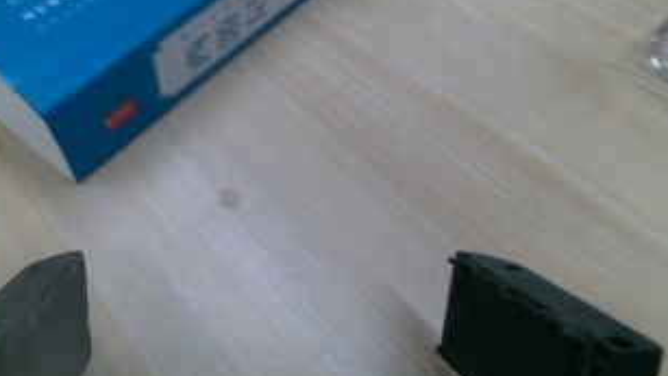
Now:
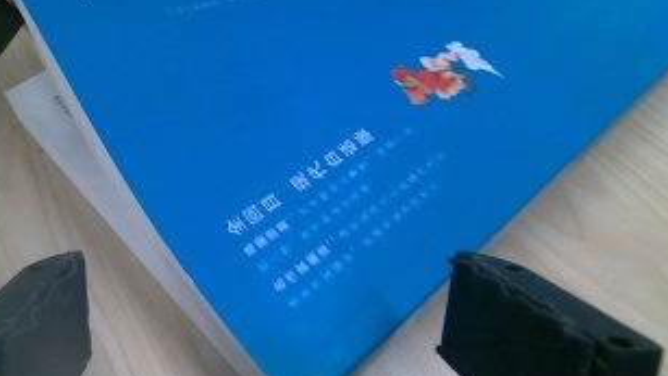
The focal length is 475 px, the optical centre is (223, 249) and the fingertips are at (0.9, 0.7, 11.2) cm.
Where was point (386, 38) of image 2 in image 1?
out of view
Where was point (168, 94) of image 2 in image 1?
out of view
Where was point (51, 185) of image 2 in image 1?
out of view
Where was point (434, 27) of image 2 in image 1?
out of view
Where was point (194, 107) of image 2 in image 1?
out of view
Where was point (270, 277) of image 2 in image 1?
[19, 9]
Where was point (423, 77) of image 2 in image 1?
out of view
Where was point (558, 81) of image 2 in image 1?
out of view
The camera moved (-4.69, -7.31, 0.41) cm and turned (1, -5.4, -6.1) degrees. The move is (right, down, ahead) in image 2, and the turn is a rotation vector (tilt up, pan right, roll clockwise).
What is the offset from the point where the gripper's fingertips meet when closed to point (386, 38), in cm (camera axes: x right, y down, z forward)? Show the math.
Same point in image 1: out of view, so can't triangulate
Depth by eye: about 16.2 cm
Right of the camera = (x - centre x) * depth / focal length = (386 - 223) * 16.2 / 475 = 5.6 cm
Down from the camera = (y - centre y) * depth / focal length = (38 - 249) * 16.2 / 475 = -7.2 cm
From the fingertips = (right, down, depth) - fingertips = (5.6, -7.2, 16.2) - (0.9, 0.7, 11.2) = (4.7, -7.9, 5.0) cm
Between the fingers? no
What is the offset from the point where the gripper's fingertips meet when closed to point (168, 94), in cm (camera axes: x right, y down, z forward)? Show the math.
Same point in image 1: out of view, so can't triangulate
Depth by eye: about 13.5 cm
Right of the camera = (x - centre x) * depth / focal length = (168 - 223) * 13.5 / 475 = -1.6 cm
Down from the camera = (y - centre y) * depth / focal length = (94 - 249) * 13.5 / 475 = -4.4 cm
From the fingertips = (right, down, depth) - fingertips = (-1.6, -4.4, 13.5) - (0.9, 0.7, 11.2) = (-2.5, -5.1, 2.3) cm
Between the fingers? no
